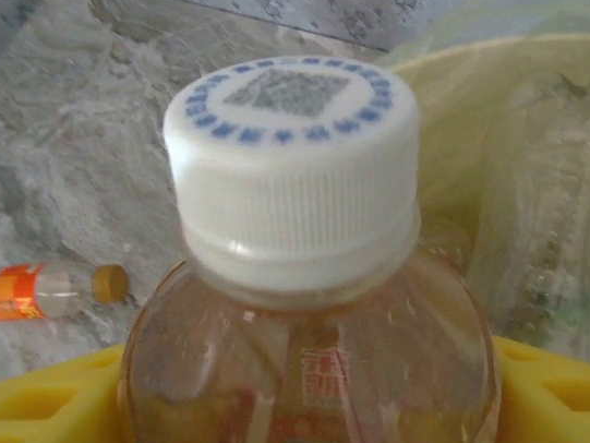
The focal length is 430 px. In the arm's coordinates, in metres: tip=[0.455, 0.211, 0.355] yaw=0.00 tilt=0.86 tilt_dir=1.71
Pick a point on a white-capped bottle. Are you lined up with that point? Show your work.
White-capped bottle: at (304, 295)
Where the gripper would land if it went straight down: (310, 358)
Error right in the image ≈ 0.005 m
Error up in the image ≈ 0.007 m
Image right, in the arm's axes = (cos(yaw), sin(yaw)) = (cos(0.00), sin(0.00)) = (1.000, 0.000)
Image up, in the arm's axes = (-sin(yaw), cos(yaw)) = (0.000, 1.000)
Move = error right × image right + error up × image up = 0.005 × (1.000, 0.000) + 0.007 × (0.000, 1.000) = (0.005, 0.007) m
New position = tip + move = (0.455, 0.211) + (0.005, 0.007) = (0.460, 0.218) m
Length of the move = √(0.005² + 0.007²) = 0.009 m
Lined up (within 0.02 m)? 0.009 < 0.02, so yes
